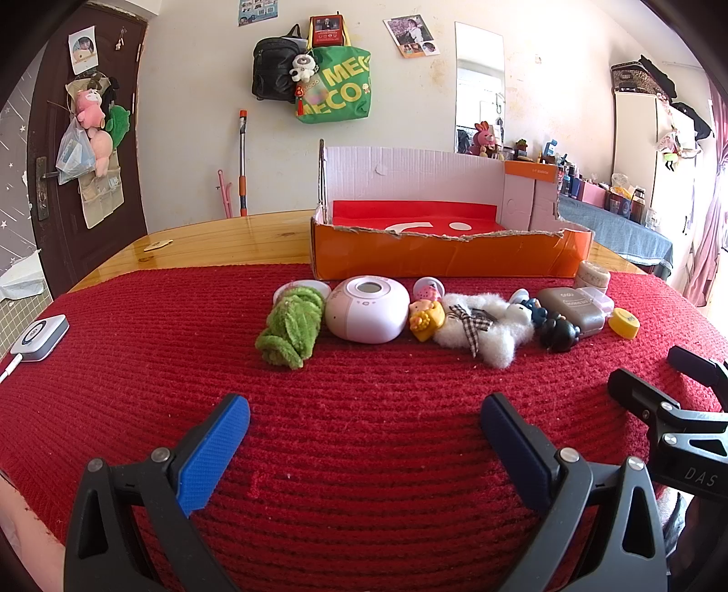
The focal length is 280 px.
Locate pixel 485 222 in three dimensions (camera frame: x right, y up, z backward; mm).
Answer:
(186, 145, -384)

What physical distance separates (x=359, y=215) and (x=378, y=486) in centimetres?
35.2

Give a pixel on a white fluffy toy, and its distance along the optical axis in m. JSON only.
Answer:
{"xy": [482, 330], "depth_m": 0.135}

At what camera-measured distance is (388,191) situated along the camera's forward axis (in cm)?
36.7

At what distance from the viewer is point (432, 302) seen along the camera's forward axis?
14.9 cm

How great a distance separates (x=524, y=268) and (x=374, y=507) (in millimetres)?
222

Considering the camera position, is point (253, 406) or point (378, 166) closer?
point (253, 406)

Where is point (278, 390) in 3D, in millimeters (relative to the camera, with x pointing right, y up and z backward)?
(-39, -34, -120)

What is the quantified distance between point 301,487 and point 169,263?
322 mm

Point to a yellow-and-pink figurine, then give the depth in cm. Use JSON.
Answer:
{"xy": [427, 317], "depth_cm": 14.2}

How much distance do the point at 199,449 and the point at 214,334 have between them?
10.2 centimetres

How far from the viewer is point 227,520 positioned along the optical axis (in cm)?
6.6

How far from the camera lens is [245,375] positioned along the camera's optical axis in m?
0.128

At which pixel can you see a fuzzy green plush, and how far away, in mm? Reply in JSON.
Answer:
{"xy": [291, 330], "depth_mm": 124}

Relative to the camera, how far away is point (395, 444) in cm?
9.8

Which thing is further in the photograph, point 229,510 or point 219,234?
point 219,234

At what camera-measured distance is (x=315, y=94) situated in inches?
34.39

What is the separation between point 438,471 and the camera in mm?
86

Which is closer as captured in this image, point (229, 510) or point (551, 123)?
point (229, 510)

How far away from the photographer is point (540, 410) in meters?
0.105
